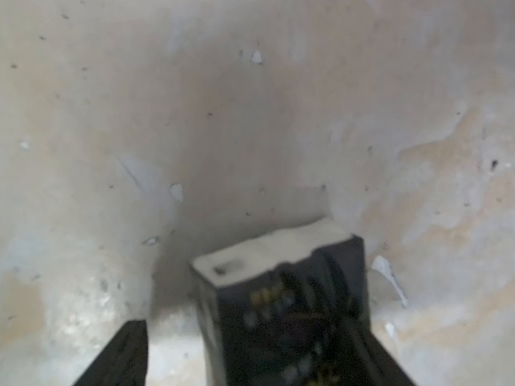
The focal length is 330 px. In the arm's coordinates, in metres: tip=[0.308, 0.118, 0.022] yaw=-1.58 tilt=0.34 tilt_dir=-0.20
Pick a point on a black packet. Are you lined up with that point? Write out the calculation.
Black packet: at (278, 286)
Going straight down, the gripper lands at: (230, 341)
Error right in the image ≈ 0.011 m
Error up in the image ≈ 0.021 m
Image right, in the arm's axes = (cos(yaw), sin(yaw)) = (cos(-1.58), sin(-1.58)) = (-0.009, -1.000)
Image up, in the arm's axes = (-sin(yaw), cos(yaw)) = (1.000, -0.009)
Move = error right · image right + error up · image up = 0.011 · (-0.009, -1.000) + 0.021 · (1.000, -0.009) = (0.021, -0.011) m
New position = tip + move = (0.308, 0.118) + (0.021, -0.011) = (0.329, 0.107) m
Length of the move = √(0.021² + (-0.011)²) = 0.024 m
Lined up (within 0.02 m)? 0.024 ≥ 0.02, so no
